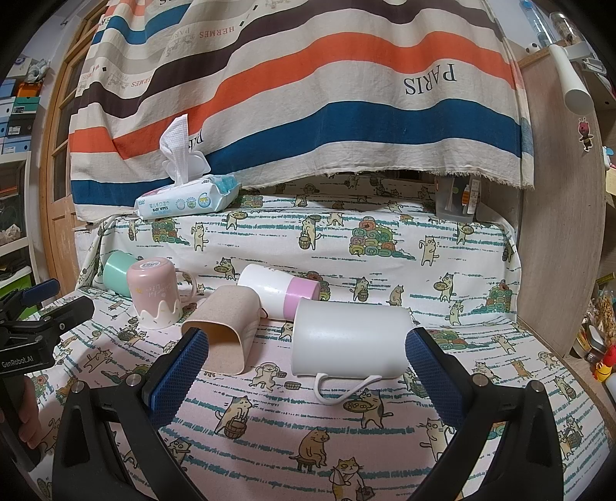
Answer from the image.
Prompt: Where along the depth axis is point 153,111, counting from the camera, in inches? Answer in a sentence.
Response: Point 153,111 appears at a camera distance of 13.8 in.

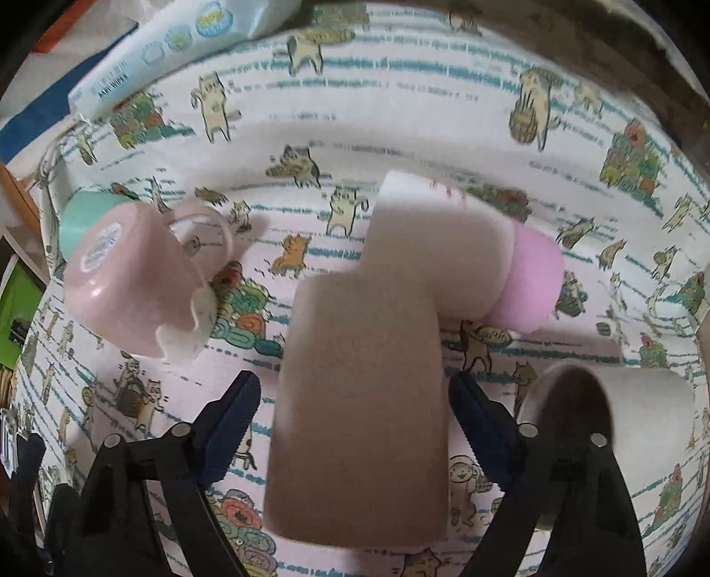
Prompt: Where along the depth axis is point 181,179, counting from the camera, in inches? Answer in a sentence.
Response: Point 181,179 appears at a camera distance of 7.2 in.

